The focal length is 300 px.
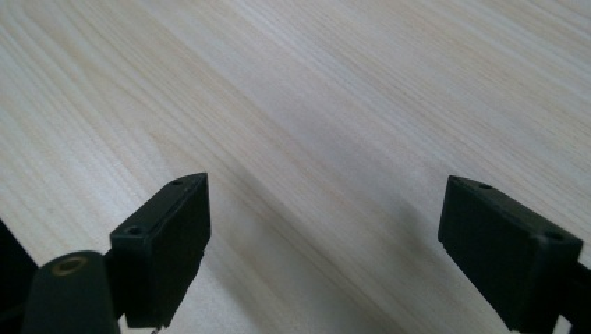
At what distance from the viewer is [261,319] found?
111 mm

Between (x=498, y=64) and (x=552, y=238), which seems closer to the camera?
(x=552, y=238)

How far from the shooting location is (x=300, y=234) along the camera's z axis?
116 mm

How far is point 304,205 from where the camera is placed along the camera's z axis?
0.390 feet

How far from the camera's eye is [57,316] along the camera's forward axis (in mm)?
48

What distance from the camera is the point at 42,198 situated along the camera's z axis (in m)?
0.126

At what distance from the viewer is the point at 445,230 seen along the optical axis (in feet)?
0.339

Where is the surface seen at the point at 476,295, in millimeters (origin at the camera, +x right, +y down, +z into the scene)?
(65, 47, 109)

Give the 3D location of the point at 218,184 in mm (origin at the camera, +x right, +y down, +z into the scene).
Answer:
(-31, 7, 123)

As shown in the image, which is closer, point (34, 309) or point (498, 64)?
point (34, 309)

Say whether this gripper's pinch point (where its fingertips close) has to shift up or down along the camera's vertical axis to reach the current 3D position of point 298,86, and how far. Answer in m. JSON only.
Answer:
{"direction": "up", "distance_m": 0.041}

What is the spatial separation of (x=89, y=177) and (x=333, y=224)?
0.103 metres

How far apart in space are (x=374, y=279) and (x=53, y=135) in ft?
0.484

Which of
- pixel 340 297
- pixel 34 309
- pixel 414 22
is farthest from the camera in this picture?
pixel 414 22

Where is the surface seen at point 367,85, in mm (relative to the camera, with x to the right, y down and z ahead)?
(31, -34, 128)

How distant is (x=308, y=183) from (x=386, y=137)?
3.7 cm

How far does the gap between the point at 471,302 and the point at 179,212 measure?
0.344ft

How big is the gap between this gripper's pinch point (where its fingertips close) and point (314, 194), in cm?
0.9

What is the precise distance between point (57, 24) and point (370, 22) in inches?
5.84

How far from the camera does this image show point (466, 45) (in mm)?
128

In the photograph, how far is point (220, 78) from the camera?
5.24 inches

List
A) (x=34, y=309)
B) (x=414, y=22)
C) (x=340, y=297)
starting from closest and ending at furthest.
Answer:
(x=34, y=309) → (x=340, y=297) → (x=414, y=22)

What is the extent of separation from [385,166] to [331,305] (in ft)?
0.186

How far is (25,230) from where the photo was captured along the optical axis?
0.124 m

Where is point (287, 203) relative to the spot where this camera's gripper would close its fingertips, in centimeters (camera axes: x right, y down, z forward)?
(-1.2, 0.8, 0.7)

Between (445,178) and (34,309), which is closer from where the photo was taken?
(34,309)

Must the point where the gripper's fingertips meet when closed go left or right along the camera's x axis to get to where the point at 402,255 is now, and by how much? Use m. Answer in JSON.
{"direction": "right", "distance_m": 0.031}
